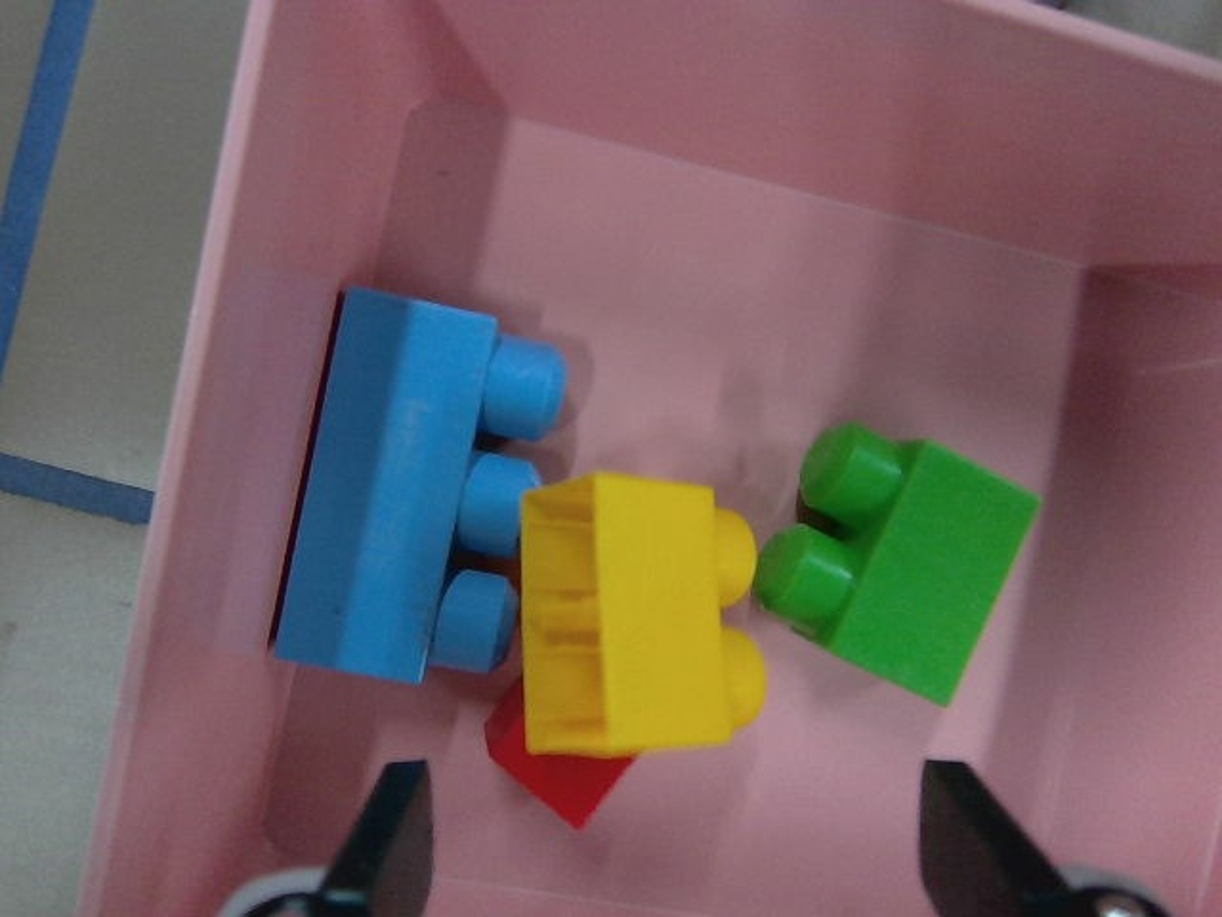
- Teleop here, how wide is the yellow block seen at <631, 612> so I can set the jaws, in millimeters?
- Something like 43 millimeters.
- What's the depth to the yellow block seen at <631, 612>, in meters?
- 0.181 meters, roughly.
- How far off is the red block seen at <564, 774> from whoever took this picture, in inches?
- The depth is 9.2 inches.
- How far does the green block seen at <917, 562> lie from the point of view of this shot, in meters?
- Maybe 0.238 meters.
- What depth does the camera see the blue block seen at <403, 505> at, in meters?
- Approximately 0.223 meters.
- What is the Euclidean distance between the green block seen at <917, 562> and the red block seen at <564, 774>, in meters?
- Roughly 0.110 meters.
